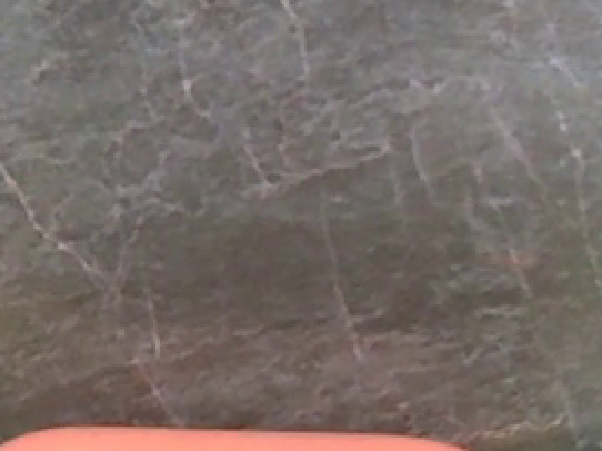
Give me the range from the camera to the spot at pixel column 65, row 292. (in cm) Digits only. 8.7
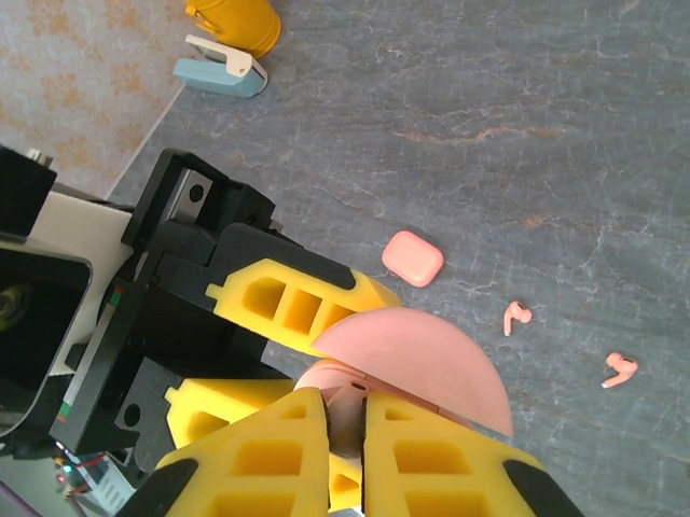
Give me the range from the camera to the spot at pixel column 511, row 95. (in cm) Digits only. 46.1
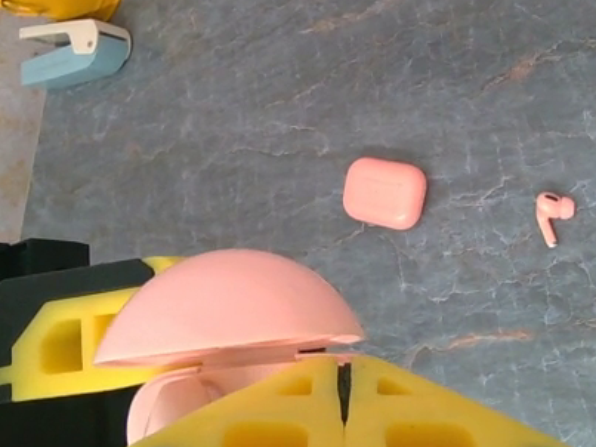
Give me the range from the camera to the spot at pixel column 374, row 12. (in cm) Digits only. 42.3
